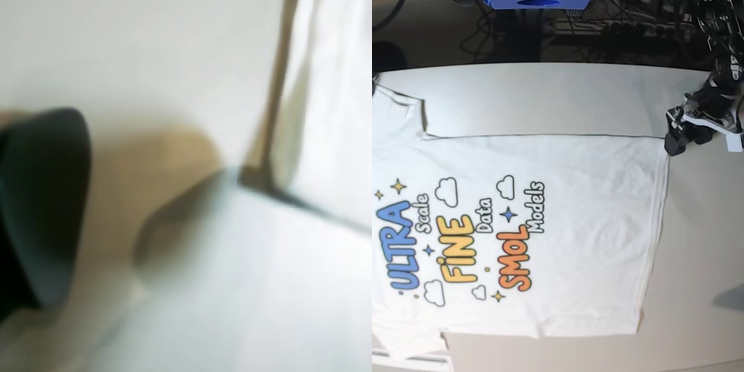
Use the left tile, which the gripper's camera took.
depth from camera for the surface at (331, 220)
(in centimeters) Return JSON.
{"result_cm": 15.4}
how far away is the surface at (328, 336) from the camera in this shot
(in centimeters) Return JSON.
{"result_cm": 15.1}
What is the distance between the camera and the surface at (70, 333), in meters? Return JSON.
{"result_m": 0.130}
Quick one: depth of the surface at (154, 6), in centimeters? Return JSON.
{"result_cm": 14.3}
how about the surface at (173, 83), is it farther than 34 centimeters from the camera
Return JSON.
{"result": false}
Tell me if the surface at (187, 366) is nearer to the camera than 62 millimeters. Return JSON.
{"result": false}
